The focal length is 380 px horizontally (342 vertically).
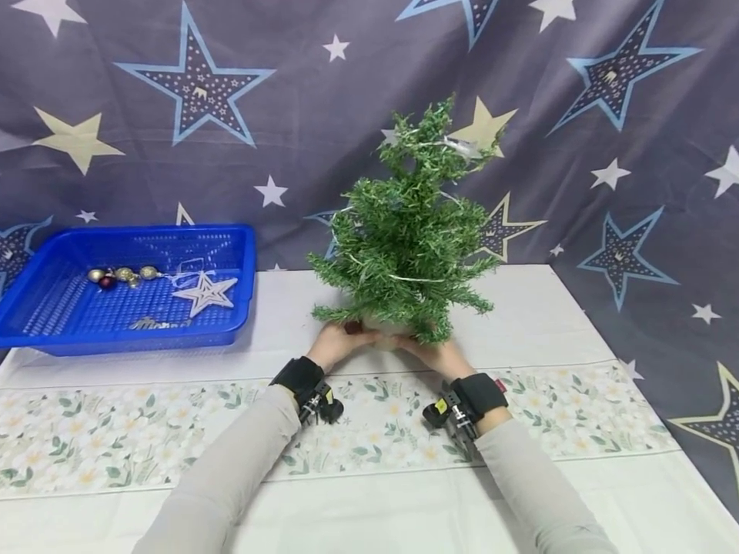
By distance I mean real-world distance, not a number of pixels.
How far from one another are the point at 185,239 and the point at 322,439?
46.9 cm

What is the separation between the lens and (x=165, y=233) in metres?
0.691

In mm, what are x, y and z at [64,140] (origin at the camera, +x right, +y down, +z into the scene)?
(-436, -217, 523)

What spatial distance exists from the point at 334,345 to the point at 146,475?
301 millimetres

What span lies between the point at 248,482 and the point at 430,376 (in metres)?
0.315

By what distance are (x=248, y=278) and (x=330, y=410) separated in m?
0.262

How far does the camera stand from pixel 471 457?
1.725 feet

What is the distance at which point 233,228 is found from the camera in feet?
2.264

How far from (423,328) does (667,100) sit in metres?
0.515

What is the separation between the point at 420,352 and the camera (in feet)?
1.853

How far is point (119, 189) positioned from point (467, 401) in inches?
26.41

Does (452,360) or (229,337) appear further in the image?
(229,337)

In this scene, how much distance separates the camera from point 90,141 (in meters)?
0.534

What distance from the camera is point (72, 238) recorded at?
2.137ft

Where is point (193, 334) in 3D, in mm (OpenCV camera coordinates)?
(-297, 108, 626)

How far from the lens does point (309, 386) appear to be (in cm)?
50.4

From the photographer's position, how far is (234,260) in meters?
0.733

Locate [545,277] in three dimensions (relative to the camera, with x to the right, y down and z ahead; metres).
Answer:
(0.370, 0.001, 0.807)

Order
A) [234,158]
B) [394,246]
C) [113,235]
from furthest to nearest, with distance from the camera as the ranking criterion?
[113,235] > [234,158] > [394,246]

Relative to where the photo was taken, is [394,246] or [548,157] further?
[548,157]

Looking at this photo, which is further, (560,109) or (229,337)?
(229,337)

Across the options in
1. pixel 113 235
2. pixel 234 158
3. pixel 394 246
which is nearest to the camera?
pixel 394 246

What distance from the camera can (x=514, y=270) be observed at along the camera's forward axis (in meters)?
0.823
